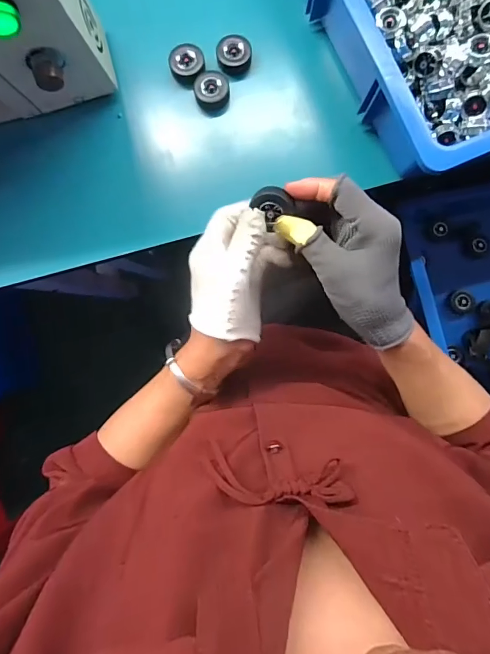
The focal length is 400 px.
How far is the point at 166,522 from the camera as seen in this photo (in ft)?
0.91

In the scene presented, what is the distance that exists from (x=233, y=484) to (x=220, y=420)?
7.1cm

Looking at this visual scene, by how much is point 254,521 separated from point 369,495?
7.7 centimetres

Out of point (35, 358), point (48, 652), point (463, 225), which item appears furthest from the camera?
point (35, 358)

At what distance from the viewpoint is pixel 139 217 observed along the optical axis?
0.60 meters

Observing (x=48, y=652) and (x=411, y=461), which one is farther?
(x=411, y=461)

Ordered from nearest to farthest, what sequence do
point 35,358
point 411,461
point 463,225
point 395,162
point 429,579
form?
1. point 429,579
2. point 411,461
3. point 395,162
4. point 463,225
5. point 35,358

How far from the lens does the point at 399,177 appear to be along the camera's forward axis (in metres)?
0.41

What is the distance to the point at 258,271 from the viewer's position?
39.3cm

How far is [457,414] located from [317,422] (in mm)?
135

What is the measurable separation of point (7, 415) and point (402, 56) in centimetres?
116.1

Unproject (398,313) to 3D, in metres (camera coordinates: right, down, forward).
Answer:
(0.128, -0.015, 0.343)

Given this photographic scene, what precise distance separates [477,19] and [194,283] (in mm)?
333

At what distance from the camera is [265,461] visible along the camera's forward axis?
1.013 ft

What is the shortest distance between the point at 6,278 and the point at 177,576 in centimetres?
35.7

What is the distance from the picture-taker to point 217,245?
1.143ft

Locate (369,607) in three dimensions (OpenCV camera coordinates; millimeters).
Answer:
(60, 133, 223)

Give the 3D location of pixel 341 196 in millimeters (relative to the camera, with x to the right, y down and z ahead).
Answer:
(75, -104, 304)

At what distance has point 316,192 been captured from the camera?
0.31 m

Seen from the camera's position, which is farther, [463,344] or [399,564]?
[463,344]

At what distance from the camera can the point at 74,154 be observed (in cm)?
49.2

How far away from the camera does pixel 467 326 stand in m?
0.62

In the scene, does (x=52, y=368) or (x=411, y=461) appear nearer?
(x=411, y=461)
